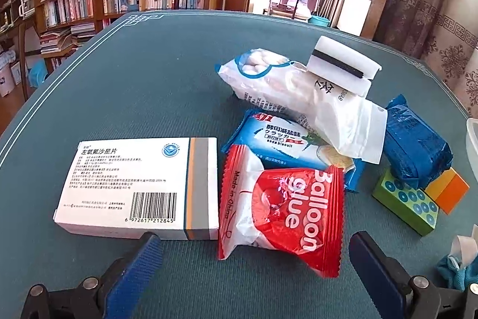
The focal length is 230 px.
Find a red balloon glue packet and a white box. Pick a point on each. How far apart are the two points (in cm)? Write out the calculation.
Red balloon glue packet: pixel (291, 210), depth ≈ 11.3 cm
White box: pixel (126, 188), depth ≈ 11.3 cm
Offset in the image plane ≈ 9.1 cm
Depth offset = 11.3 − 11.3 = 0.0 cm
Distance = √(offset in the image plane² + depth offset²) = √(9.1² + 0.0²) = 9.1 cm
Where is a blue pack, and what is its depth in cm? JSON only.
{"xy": [277, 140], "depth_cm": 15.1}
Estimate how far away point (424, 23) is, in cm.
56.4
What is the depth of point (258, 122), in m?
0.161
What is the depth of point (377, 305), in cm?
7.3
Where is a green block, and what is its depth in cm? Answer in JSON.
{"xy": [410, 203], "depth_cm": 14.3}
